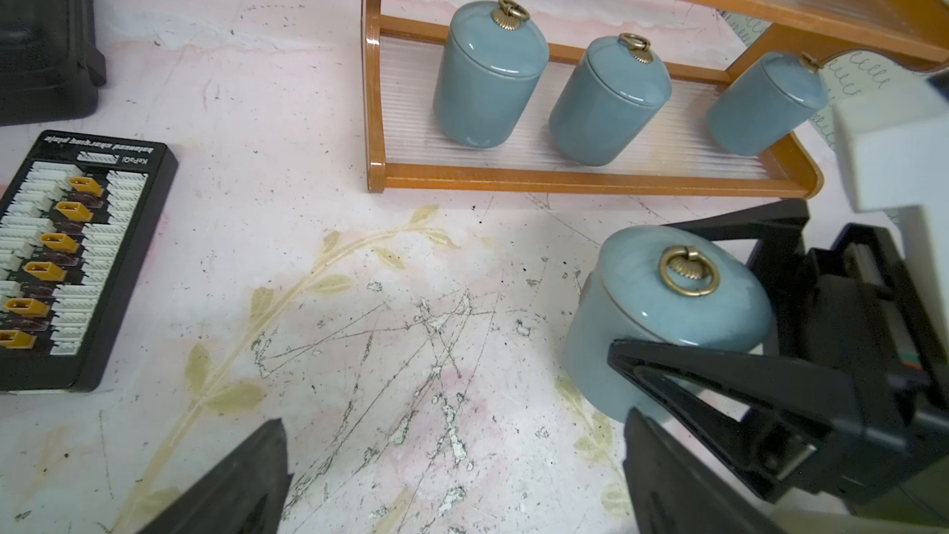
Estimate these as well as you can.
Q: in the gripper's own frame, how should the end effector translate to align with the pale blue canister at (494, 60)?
right 24 mm and up 83 mm

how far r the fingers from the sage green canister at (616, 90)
258 mm

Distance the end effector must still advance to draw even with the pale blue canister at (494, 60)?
199 mm

